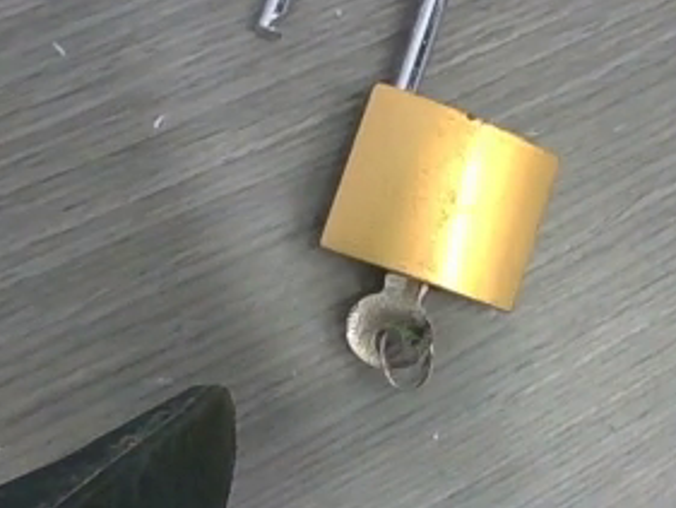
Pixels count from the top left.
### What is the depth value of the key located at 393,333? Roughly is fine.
Approx. 216 millimetres.

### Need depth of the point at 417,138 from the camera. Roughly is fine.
Approx. 211 millimetres.

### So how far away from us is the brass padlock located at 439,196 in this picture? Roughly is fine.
Approx. 211 millimetres.

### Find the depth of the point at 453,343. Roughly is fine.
Approx. 228 millimetres.

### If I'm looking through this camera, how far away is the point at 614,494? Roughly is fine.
Approx. 235 millimetres.

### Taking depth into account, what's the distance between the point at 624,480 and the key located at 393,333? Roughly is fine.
Approx. 76 millimetres.

